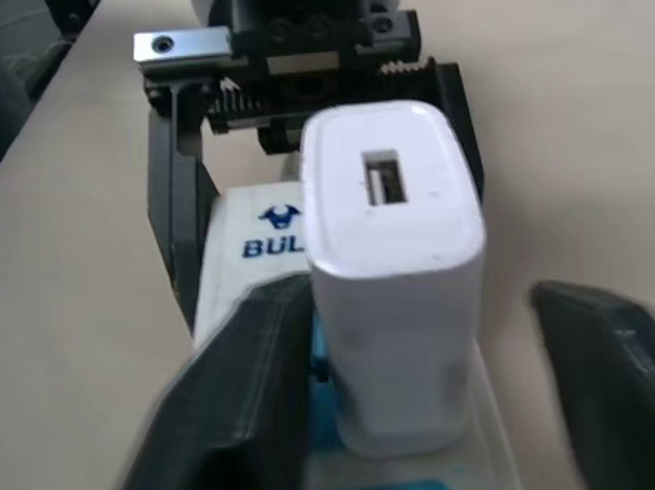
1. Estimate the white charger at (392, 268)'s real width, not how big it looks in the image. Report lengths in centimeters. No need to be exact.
The span of the white charger at (392, 268) from edge to edge is 2 cm.
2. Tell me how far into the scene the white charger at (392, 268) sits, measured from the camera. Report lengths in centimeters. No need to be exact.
Measured from the camera, the white charger at (392, 268) is 8 cm away.
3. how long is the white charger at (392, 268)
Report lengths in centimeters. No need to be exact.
The actual length of the white charger at (392, 268) is close to 6 cm.
